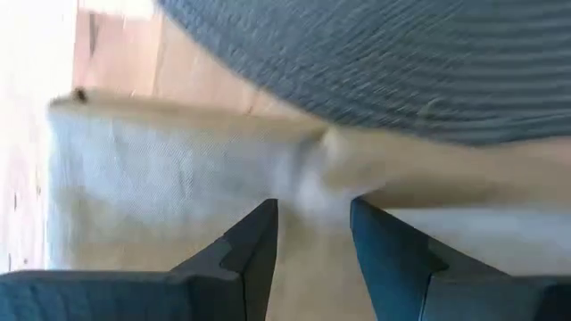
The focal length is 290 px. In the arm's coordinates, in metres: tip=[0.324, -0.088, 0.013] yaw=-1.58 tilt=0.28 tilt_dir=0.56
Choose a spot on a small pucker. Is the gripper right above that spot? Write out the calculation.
Small pucker: pixel (326, 165)
Going straight down, the gripper lands at: (316, 204)
Gap right in the image ≈ 0.004 m
Gap up in the image ≈ 0.017 m
Image right, in the arm's axes = (cos(yaw), sin(yaw)) = (cos(-1.58), sin(-1.58)) = (-0.009, -1.000)
Image up, in the arm's axes = (-sin(yaw), cos(yaw)) = (1.000, -0.009)
Move = gap right × image right + gap up × image up = 0.004 × (-0.009, -1.000) + 0.017 × (1.000, -0.009) = (0.017, -0.004) m
New position = tip + move = (0.324, -0.088) + (0.017, -0.004) = (0.341, -0.092) m
Distance to move = √(0.017² + (-0.004)²) = 0.017 m
Lined up (within 0.02 m)? 0.017 < 0.02, so yes
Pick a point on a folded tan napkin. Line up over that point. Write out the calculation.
Folded tan napkin: pixel (161, 169)
Going straight down, the gripper lands at: (316, 204)
Gap right in the image ≈ -0.072 m
Gap up in the image ≈ 0.013 m
Image right, in the arm's axes = (cos(yaw), sin(yaw)) = (cos(-1.58), sin(-1.58)) = (-0.009, -1.000)
Image up, in the arm's axes = (-sin(yaw), cos(yaw)) = (1.000, -0.009)
Move = gap right × image right + gap up × image up = -0.072 × (-0.009, -1.000) + 0.013 × (1.000, -0.009) = (0.014, 0.072) m
New position = tip + move = (0.324, -0.088) + (0.014, 0.072) = (0.338, -0.016) m
Distance to move = √(0.014² + 0.072²) = 0.073 m
Lined up before the move (within 0.02 m)? 0.073 ≥ 0.02, so no
